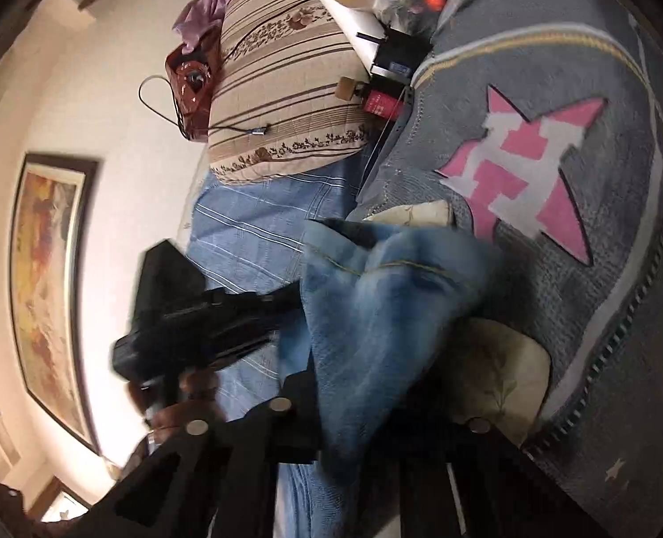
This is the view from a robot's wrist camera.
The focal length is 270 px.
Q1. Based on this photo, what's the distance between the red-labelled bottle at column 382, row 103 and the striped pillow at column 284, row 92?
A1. I get 6.4 inches.

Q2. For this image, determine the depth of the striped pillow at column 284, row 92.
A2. 14.8 inches or so.

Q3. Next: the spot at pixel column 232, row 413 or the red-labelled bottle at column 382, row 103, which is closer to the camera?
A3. The red-labelled bottle at column 382, row 103 is closest.

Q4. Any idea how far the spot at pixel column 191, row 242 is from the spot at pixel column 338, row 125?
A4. The distance is about 20.9 inches.

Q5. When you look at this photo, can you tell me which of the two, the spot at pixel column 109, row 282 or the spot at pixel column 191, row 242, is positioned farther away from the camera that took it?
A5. The spot at pixel column 109, row 282.

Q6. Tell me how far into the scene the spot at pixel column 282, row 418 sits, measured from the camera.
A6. Estimated at 3.0 inches.

